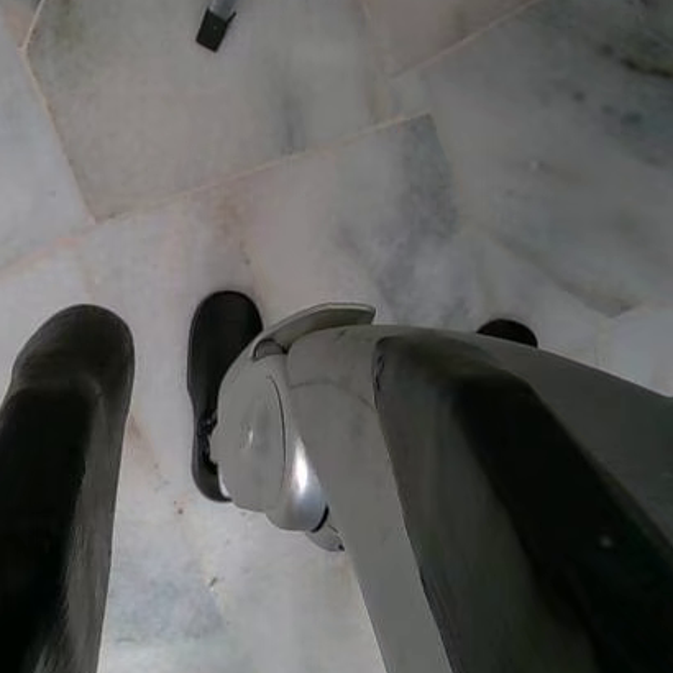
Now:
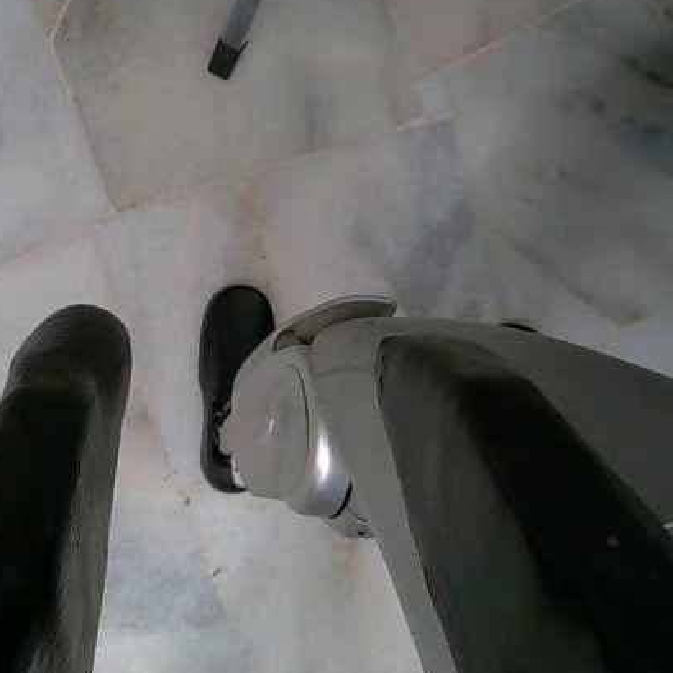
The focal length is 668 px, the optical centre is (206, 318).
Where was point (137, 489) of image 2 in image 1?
[128, 502]
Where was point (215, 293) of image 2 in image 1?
[201, 299]
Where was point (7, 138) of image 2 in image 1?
out of view
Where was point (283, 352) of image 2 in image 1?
[260, 362]
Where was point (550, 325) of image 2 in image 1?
[539, 320]
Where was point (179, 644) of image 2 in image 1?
[178, 655]
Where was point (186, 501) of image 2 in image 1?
[178, 511]
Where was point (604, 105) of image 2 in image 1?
[584, 95]
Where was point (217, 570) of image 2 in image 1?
[213, 579]
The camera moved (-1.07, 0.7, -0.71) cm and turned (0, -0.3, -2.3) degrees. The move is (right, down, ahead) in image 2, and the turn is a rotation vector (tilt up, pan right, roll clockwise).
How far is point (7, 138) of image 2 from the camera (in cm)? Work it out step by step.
Match in image 1: out of view, so can't triangulate
Estimated depth ≈ 61.8 cm
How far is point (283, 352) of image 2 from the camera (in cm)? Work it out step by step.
Match in image 1: (260, 362)
Lens distortion: small
Without the rotation = (260, 362) rotated by (0, 0.3, 2.3) degrees = (262, 364)
Shift in x = 262 − 283 = -21 px
Pixels from centre = 262 − 206 = 56 px
Depth = (focal length × move right − pixels from centre × move ahead) ÷ shift = (668 × (-1.07) − 56 × (-0.71)) ÷ (-21) = (-714.76 − (-39.76)) ÷ (-21) = -675 ÷ (-21) = 32.1 cm
